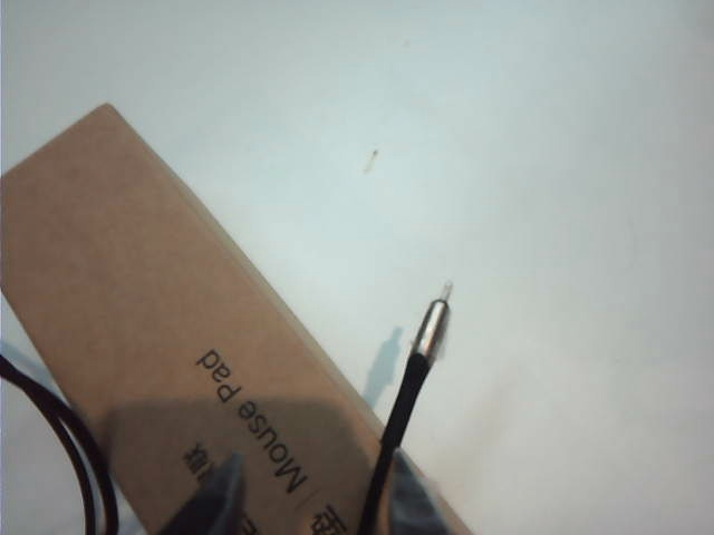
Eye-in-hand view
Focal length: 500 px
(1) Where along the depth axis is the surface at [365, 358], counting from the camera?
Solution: 21.8cm.
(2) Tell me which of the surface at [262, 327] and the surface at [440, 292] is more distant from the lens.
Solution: The surface at [440, 292].
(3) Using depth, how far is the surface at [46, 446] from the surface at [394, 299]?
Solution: 16.1cm.
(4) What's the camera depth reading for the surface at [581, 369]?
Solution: 21.0cm.
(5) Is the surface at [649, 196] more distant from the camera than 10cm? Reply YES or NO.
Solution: YES.
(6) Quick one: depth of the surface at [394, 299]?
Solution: 22.6cm.
